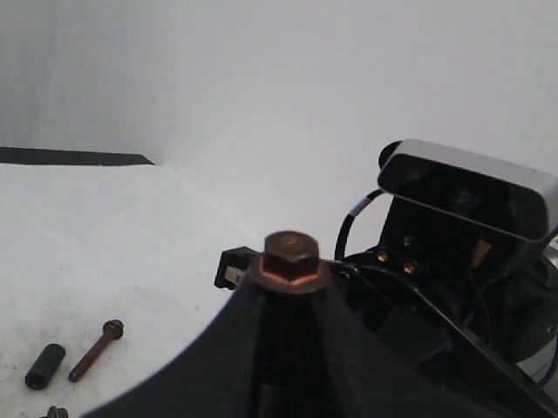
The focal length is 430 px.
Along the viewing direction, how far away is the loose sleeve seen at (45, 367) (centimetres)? About 34.4 cm
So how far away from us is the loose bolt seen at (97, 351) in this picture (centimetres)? About 39.1 cm
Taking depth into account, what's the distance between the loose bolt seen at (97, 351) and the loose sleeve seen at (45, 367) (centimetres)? About 5.1 cm
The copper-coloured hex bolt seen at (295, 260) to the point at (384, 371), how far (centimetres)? About 3.6 cm
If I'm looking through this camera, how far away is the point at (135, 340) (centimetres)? About 43.9 cm
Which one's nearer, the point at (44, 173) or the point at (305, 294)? The point at (305, 294)
